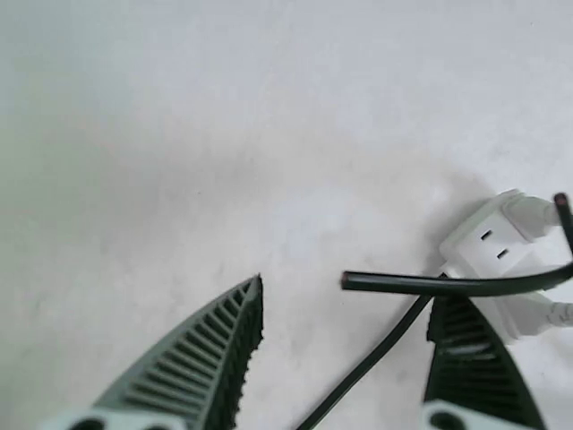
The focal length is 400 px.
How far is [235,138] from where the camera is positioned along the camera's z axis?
0.23 meters

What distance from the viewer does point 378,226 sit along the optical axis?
0.743 ft

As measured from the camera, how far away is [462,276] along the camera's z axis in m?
0.22

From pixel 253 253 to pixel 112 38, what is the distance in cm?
14.7

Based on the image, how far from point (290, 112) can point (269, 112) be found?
0.039 ft

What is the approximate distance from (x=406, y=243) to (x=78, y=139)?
18.8 cm

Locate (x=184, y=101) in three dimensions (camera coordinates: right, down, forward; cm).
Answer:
(-5.7, -6.4, 22.8)

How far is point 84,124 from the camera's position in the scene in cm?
22.0

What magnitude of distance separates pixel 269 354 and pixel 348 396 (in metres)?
0.05

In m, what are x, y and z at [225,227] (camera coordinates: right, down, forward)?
(-0.033, 0.007, 0.218)

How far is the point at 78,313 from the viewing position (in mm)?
202

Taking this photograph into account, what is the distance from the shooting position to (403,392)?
21.1 centimetres

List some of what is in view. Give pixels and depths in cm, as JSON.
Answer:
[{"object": "white socket", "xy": [488, 246], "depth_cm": 20.9}]

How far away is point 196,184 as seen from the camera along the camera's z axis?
22.0 cm

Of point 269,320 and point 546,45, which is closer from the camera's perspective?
point 269,320

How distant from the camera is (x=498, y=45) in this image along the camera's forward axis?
258 mm

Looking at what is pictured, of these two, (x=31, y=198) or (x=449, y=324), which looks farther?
(x=31, y=198)

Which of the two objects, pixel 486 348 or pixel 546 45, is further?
pixel 546 45
